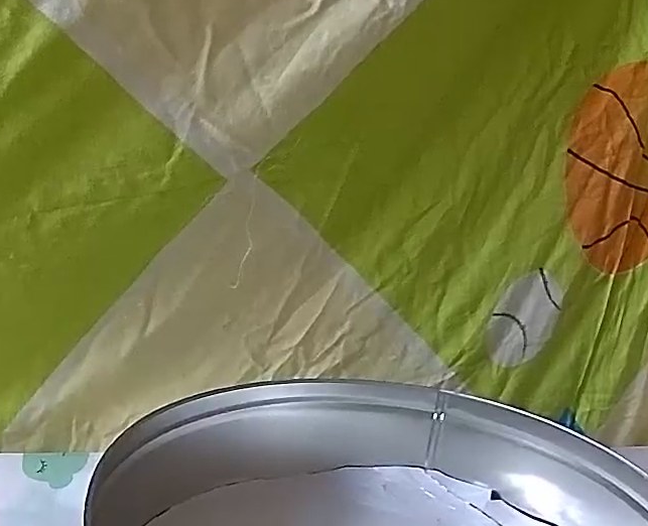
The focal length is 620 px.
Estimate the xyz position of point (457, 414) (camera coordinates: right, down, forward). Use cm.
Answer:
(8.1, 8.5, 35.6)

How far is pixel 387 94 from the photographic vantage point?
35.9 centimetres

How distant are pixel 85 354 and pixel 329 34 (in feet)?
0.761

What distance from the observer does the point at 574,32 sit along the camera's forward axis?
404 mm

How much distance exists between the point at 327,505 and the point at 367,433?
5.3cm

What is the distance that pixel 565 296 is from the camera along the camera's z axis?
433mm

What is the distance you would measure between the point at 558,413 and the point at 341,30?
0.319 meters

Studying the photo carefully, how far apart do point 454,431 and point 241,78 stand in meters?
0.232

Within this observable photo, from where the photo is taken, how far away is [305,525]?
301 millimetres

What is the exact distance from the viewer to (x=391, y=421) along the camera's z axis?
1.182 ft

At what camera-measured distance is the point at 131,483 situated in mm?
253

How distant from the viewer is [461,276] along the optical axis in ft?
1.349

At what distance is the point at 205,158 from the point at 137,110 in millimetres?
44

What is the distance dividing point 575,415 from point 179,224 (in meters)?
0.341

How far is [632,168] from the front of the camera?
0.431 meters

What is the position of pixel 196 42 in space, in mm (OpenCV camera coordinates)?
(-59, -118, 308)

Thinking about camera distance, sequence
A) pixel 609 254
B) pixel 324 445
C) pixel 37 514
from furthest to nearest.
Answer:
pixel 609 254 → pixel 324 445 → pixel 37 514

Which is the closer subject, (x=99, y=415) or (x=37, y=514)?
(x=37, y=514)

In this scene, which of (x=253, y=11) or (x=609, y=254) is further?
(x=609, y=254)

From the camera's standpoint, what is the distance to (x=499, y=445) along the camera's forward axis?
13.60 inches

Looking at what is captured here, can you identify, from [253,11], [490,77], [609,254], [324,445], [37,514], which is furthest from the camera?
[609,254]

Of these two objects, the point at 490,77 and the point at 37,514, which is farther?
the point at 490,77

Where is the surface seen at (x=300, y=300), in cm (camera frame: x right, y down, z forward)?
(-1.4, 2.3, 38.1)
